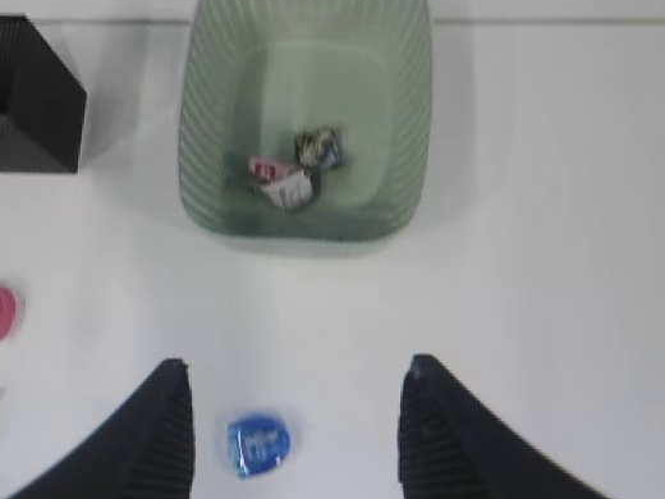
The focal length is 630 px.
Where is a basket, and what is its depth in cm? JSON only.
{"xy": [207, 114], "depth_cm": 44.8}
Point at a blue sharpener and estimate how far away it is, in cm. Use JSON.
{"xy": [258, 444], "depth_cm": 40.9}
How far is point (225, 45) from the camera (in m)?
0.466
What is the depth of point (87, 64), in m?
0.504
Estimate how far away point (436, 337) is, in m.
0.439
